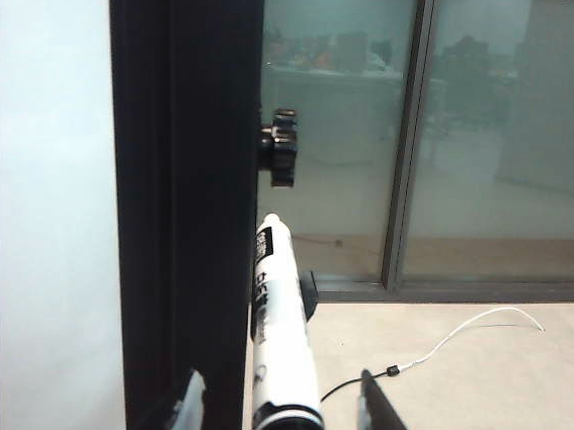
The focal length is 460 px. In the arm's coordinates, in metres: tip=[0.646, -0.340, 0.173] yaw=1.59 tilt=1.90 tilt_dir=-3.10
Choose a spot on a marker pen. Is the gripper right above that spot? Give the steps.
Marker pen: at (280, 336)
Where the gripper would land: (280, 392)
Offset right in the image: about -0.003 m
Offset up in the image: about 0.021 m
Image right, in the arm's axes = (cos(yaw), sin(yaw)) = (cos(1.59), sin(1.59)) = (-0.019, 1.000)
Image up, in the arm's axes = (-sin(yaw), cos(yaw)) = (-1.000, -0.019)
Move = offset right * image right + offset up * image up = -0.003 * (-0.019, 1.000) + 0.021 * (-1.000, -0.019) = (-0.021, -0.003) m
New position = tip + move = (0.646, -0.340) + (-0.021, -0.003) = (0.625, -0.343) m
Length of the move = sqrt((-0.021)^2 + (-0.003)^2) = 0.021 m
Lined up (within 0.02 m)? 0.021 >= 0.02, so no
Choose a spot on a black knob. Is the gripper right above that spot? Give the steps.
Black knob: at (280, 146)
Where the gripper would land: (280, 392)
Offset right in the image: about -0.006 m
Offset up in the image: about 0.037 m
Image right, in the arm's axes = (cos(yaw), sin(yaw)) = (cos(1.59), sin(1.59)) = (-0.019, 1.000)
Image up, in the arm's axes = (-sin(yaw), cos(yaw)) = (-1.000, -0.019)
Move = offset right * image right + offset up * image up = -0.006 * (-0.019, 1.000) + 0.037 * (-1.000, -0.019) = (-0.037, -0.007) m
New position = tip + move = (0.646, -0.340) + (-0.037, -0.007) = (0.609, -0.347) m
Length of the move = sqrt((-0.037)^2 + (-0.007)^2) = 0.038 m
Lined up (within 0.02 m)? 0.038 >= 0.02, so no
